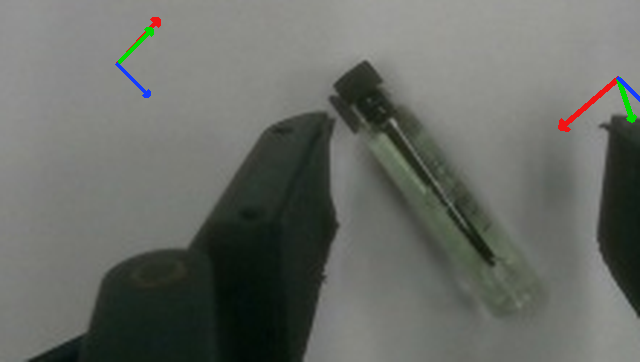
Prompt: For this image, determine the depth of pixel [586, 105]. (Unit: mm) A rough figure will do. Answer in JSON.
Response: {"value_mm": 114}

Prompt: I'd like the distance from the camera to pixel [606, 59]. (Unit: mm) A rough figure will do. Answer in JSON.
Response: {"value_mm": 113}

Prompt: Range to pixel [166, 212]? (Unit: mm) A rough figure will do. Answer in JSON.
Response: {"value_mm": 124}

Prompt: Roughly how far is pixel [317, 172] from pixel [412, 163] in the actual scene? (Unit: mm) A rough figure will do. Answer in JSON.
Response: {"value_mm": 29}

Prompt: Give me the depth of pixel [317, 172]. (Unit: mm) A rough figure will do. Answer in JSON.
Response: {"value_mm": 88}

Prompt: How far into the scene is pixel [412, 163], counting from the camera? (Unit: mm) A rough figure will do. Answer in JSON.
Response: {"value_mm": 112}

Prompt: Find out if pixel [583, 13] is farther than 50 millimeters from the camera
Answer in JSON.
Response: {"value": true}

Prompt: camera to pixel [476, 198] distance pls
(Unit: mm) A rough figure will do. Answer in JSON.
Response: {"value_mm": 118}

